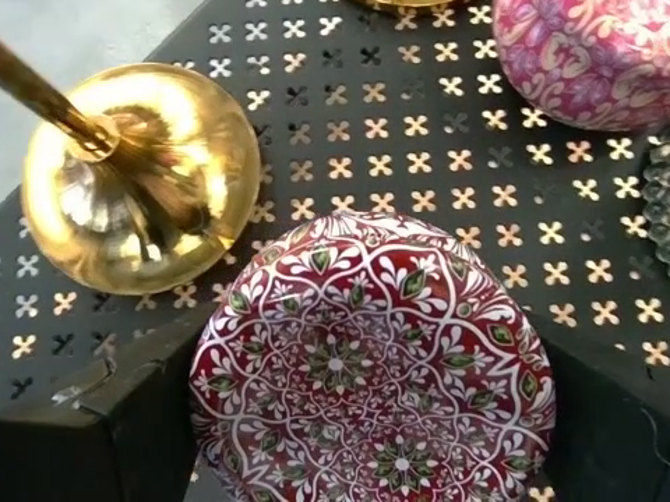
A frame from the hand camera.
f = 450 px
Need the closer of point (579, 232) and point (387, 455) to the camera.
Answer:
point (387, 455)
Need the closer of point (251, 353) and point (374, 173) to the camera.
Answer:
point (251, 353)
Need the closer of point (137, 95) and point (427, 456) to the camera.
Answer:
point (427, 456)
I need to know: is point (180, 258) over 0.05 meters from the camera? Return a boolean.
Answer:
true
